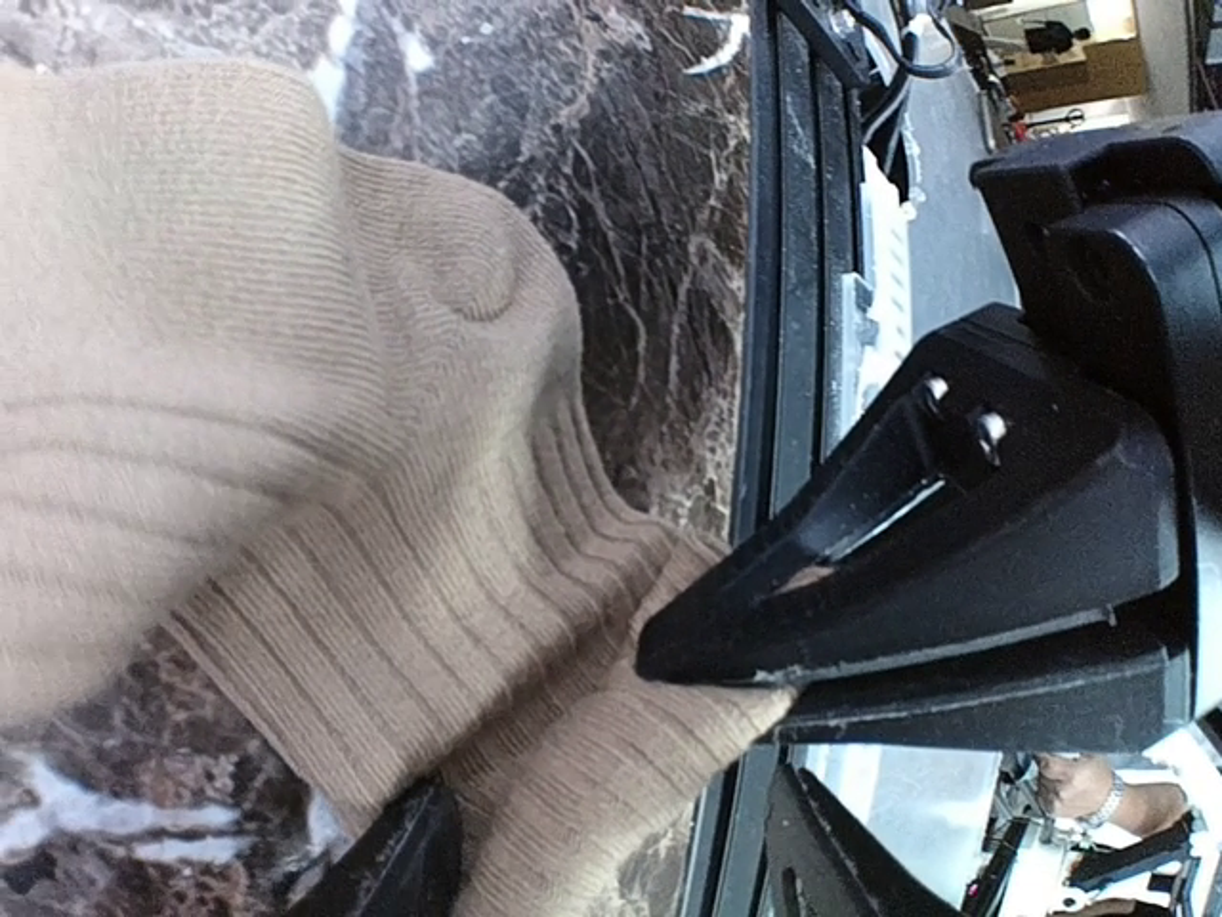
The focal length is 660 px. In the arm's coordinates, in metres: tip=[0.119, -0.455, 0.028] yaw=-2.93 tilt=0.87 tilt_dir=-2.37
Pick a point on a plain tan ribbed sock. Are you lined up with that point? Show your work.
Plain tan ribbed sock: at (294, 421)
Going straight down, the gripper lands at: (518, 763)
Offset right in the image ≈ -0.042 m
Offset up in the image ≈ 0.059 m
Image right, in the arm's axes = (cos(yaw), sin(yaw)) = (cos(-2.93), sin(-2.93)) = (-0.978, -0.210)
Image up, in the arm's axes = (-sin(yaw), cos(yaw)) = (0.210, -0.978)
Move = offset right × image right + offset up × image up = -0.042 × (-0.978, -0.210) + 0.059 × (0.210, -0.978) = (0.053, -0.049) m
Target = tip + move = (0.119, -0.455) + (0.053, -0.049) = (0.172, -0.504) m
Distance to move = √(0.053² + (-0.049)²) = 0.072 m
Lined up (within 0.02 m)? 0.072 ≥ 0.02, so no
